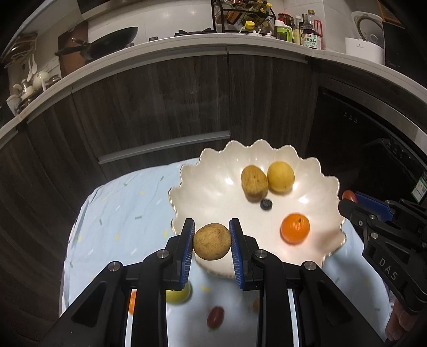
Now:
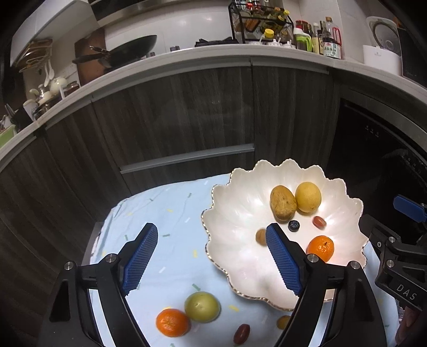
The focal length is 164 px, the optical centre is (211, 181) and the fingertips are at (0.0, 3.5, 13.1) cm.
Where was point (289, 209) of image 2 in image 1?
[260, 187]
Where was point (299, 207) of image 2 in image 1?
[271, 185]
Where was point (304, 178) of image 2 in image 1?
[277, 158]
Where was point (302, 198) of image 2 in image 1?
[273, 177]
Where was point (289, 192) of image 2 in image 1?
[260, 170]
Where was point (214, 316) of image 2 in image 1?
[185, 297]
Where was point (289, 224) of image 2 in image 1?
[261, 203]
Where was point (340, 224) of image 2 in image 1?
[315, 202]
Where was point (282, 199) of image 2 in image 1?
[252, 177]
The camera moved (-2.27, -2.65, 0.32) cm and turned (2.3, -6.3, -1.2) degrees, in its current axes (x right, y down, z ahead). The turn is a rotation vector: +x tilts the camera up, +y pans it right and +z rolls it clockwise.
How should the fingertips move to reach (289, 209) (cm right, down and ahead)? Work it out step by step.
Match in image 1: (260, 187)
Lens distortion: too large to triangulate
Depth ≈ 26.3 cm
Right of the camera ≈ 13.8 cm
Down from the camera ≈ 4.9 cm
From the fingertips = (right, down, depth) - fingertips = (13.8, 4.9, 26.3) - (0.0, 3.5, 13.1) = (13.8, 1.4, 13.2) cm
Between the fingers? no
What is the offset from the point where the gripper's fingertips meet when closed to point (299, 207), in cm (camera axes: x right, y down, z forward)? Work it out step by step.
Match in image 1: (271, 185)
Lens distortion: too large to triangulate
Depth ≈ 27.3 cm
Right of the camera ≈ 16.5 cm
Down from the camera ≈ 4.8 cm
From the fingertips = (right, down, depth) - fingertips = (16.5, 4.8, 27.3) - (0.0, 3.5, 13.1) = (16.5, 1.3, 14.2) cm
Between the fingers? no
